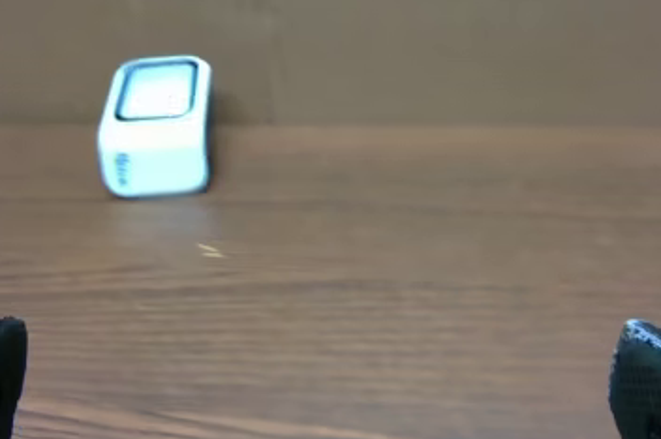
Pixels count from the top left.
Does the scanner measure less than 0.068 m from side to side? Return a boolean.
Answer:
False
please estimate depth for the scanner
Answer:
Looks like 0.522 m.
